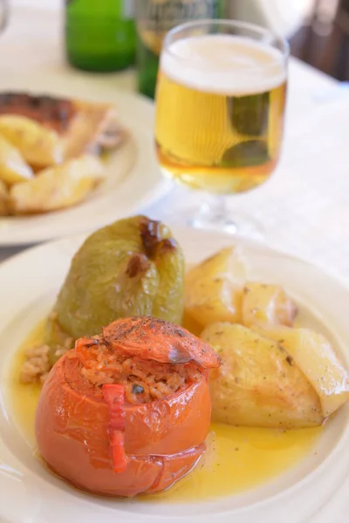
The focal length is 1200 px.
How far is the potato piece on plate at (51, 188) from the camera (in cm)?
62.5
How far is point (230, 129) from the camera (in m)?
0.588
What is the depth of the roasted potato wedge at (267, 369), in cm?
48.4
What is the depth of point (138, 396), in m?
0.445
